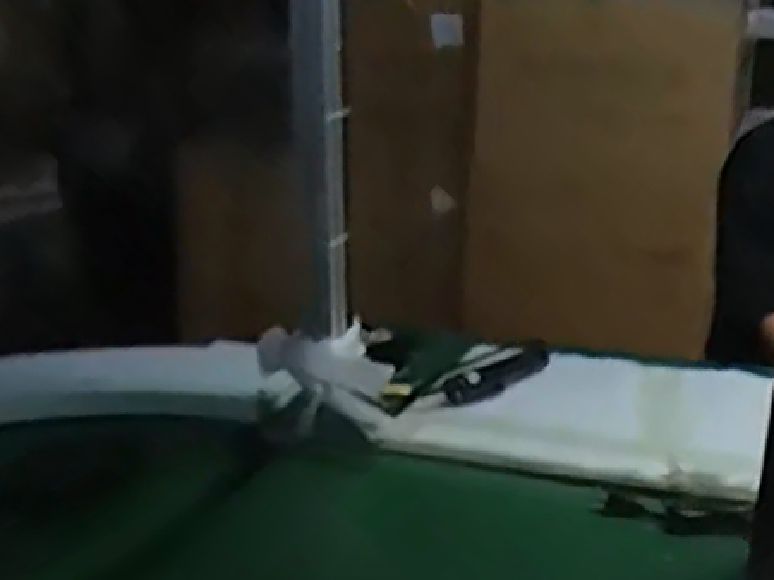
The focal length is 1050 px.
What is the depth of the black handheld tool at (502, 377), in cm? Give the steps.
Edge pixels: (445, 397), (549, 352)
True size parallel to the image plane ≈ 15.4 cm
Size in pixels = √((549 − 445)² + (397 − 352)²) = 113 px
Distance = focal length × true size / size in pixels = 1050 × 15.4 / 113 = 143.1 cm
